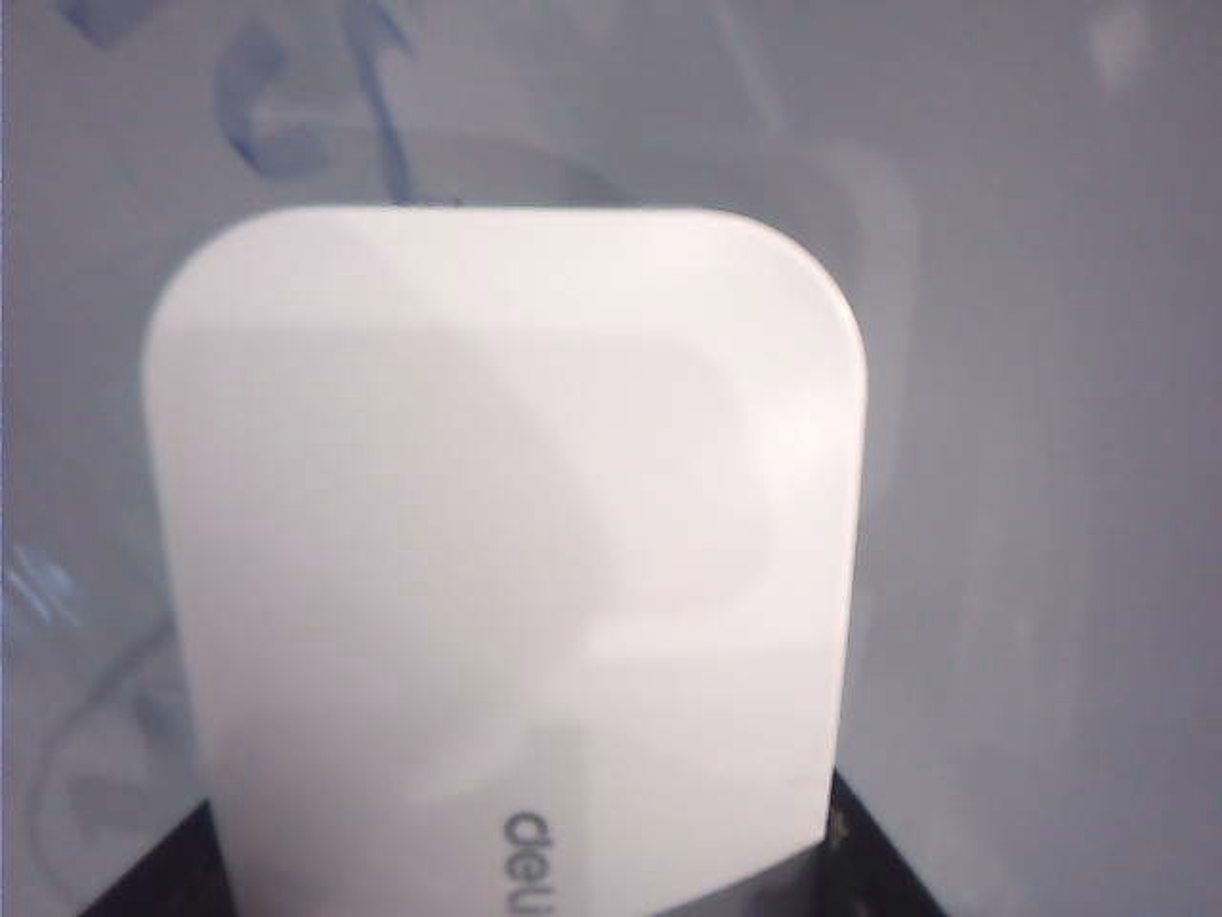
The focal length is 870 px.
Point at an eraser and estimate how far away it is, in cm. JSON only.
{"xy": [506, 554], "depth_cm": 8.3}
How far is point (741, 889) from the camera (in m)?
0.09
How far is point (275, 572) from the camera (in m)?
0.08
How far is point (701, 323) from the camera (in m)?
0.08
